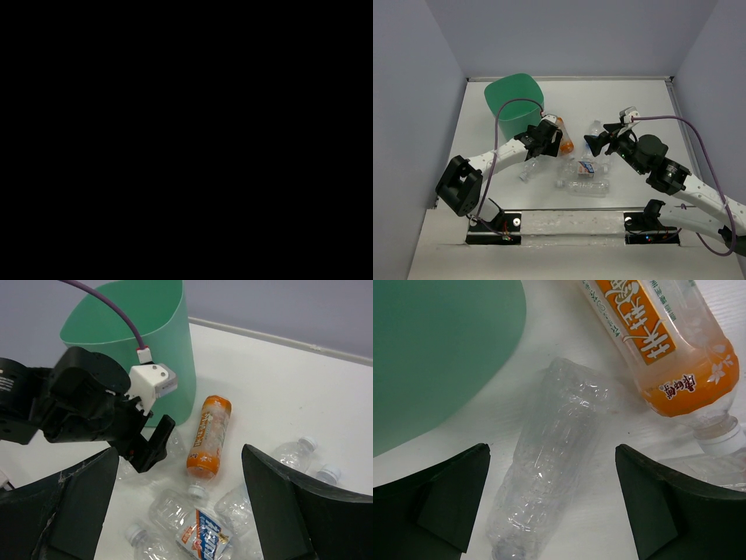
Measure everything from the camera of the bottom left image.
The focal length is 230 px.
Measured against the claw, the blue-and-white labelled bottle at x=201, y=533 lies right.
Along the camera's viewing axis, the blue-and-white labelled bottle at x=201, y=533 is 35 centimeters out.
